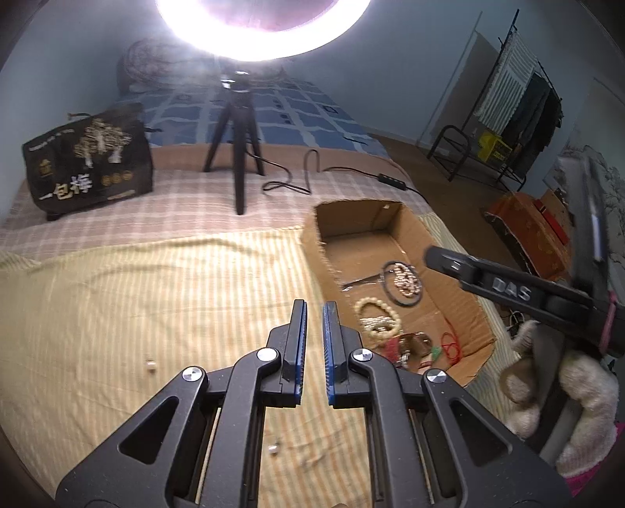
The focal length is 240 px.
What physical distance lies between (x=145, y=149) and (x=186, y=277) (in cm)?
20.4

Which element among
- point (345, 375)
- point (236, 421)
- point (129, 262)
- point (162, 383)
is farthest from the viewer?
point (129, 262)

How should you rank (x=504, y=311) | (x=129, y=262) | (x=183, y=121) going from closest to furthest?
(x=129, y=262), (x=183, y=121), (x=504, y=311)

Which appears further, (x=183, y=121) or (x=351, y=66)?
(x=351, y=66)

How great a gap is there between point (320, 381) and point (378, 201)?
249mm

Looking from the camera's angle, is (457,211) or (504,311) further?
(457,211)

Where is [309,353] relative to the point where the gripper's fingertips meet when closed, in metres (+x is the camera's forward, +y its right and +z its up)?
(0.103, -0.004, -0.076)

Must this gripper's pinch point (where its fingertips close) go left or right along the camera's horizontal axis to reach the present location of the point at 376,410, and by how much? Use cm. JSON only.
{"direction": "right", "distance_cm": 1.7}

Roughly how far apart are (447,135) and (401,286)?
80.69 inches

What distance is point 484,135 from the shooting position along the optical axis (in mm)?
1535

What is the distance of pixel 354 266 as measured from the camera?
318 mm

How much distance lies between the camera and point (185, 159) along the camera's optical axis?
0.391m

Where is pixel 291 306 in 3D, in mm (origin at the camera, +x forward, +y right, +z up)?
(263, -25, -67)

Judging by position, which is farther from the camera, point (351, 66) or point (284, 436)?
point (351, 66)

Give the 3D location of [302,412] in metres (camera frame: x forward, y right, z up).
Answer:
(0.191, -0.011, -0.158)

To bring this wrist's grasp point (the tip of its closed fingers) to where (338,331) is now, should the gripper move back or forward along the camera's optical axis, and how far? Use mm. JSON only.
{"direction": "back", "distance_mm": 36}

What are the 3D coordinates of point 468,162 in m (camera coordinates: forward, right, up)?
(2.009, 1.604, 0.872)

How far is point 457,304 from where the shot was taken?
28.5 centimetres

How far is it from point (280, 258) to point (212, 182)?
18.7 cm

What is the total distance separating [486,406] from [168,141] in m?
0.772

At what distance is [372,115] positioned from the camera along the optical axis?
5.412 ft

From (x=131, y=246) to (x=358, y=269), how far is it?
0.304m

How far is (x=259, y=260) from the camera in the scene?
292 millimetres

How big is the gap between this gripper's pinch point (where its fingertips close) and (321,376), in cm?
13.2

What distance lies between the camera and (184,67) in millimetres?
665

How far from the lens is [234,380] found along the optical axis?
2.49 inches

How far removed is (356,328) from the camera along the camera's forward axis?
211mm
